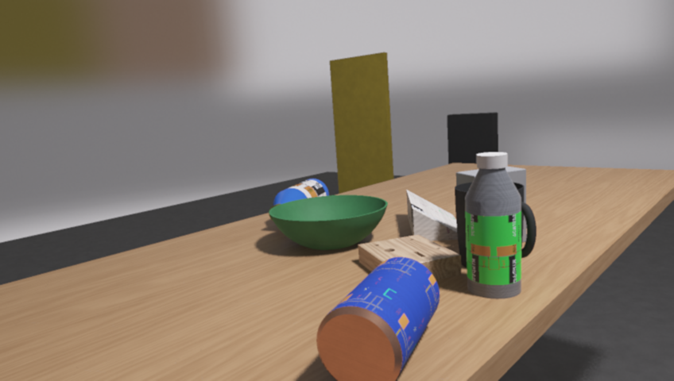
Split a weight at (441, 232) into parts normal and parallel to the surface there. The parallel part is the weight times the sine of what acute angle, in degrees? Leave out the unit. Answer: 90
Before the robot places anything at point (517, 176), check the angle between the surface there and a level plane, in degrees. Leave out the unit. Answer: 90
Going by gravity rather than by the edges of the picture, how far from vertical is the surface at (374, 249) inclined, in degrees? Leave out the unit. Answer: 90
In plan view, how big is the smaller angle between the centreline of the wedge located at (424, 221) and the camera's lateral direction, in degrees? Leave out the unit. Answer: 85
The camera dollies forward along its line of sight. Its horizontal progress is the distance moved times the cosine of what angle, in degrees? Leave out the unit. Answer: 10
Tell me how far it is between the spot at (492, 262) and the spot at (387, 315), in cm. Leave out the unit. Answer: 19.3
